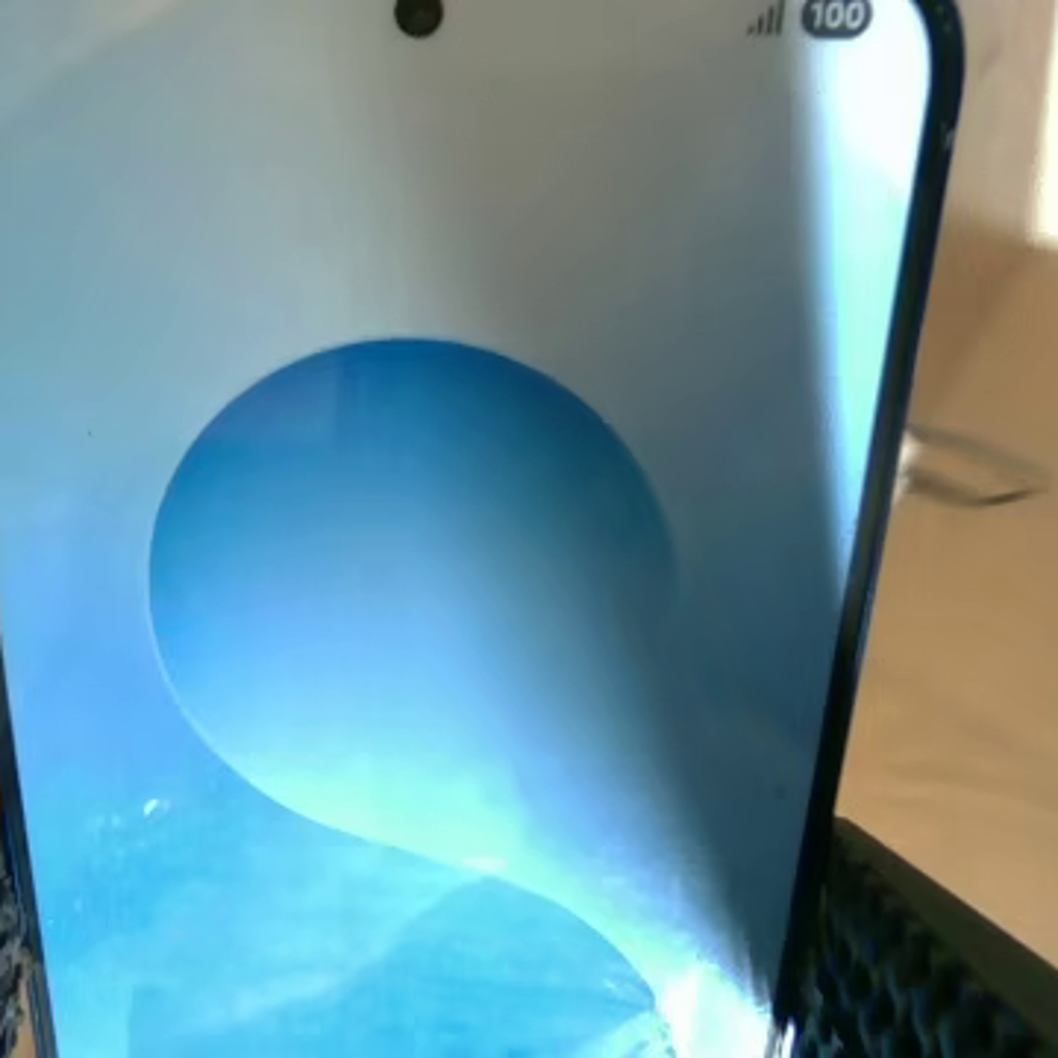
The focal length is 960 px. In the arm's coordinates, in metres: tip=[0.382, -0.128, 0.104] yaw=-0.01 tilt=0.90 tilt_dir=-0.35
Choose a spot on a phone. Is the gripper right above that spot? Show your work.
Phone: at (415, 589)
Where the gripper would land: (411, 867)
Error right in the picture ~ 0.006 m
Error up in the picture ~ 0.032 m
Picture right, in the arm's axes = (cos(yaw), sin(yaw)) = (cos(-0.01), sin(-0.01)) = (1.000, -0.010)
Picture up, in the arm's axes = (-sin(yaw), cos(yaw)) = (0.010, 1.000)
Move = error right * picture right + error up * picture up = 0.006 * (1.000, -0.010) + 0.032 * (0.010, 1.000) = (0.006, 0.032) m
Target = tip + move = (0.382, -0.128) + (0.006, 0.032) = (0.388, -0.096) m
Distance to move = sqrt(0.006**2 + 0.032**2) = 0.033 m
Lined up (within 0.02 m)? 0.033 >= 0.02, so no
